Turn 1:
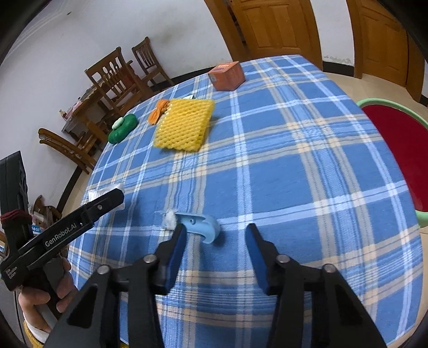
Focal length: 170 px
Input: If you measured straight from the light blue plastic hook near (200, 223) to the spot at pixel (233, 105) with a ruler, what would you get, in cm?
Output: Approx. 18.8 centimeters.
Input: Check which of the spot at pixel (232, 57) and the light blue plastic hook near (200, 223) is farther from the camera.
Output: The spot at pixel (232, 57).
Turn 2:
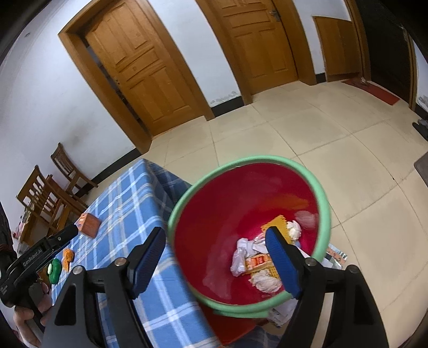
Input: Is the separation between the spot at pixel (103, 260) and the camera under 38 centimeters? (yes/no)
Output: Yes.
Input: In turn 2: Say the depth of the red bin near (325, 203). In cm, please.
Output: Approx. 15.5 centimeters.
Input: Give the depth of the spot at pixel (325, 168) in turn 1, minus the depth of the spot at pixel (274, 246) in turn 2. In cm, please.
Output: 3.1 centimeters.
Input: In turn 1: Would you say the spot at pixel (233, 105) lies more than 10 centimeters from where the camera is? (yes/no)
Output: Yes.
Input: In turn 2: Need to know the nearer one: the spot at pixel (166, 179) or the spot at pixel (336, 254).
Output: The spot at pixel (336, 254).
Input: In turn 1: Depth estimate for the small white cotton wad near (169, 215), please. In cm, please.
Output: Approx. 15.1 centimeters.
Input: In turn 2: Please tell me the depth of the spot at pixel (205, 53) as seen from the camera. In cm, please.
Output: Approx. 115.2 centimeters.
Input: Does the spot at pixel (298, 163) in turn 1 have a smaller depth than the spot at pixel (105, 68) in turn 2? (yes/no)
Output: Yes.
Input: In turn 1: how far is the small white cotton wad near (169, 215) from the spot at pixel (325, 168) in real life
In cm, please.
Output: Approx. 15.5 centimeters.
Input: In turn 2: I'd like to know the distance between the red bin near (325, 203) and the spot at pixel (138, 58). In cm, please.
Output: Approx. 202.5 centimeters.
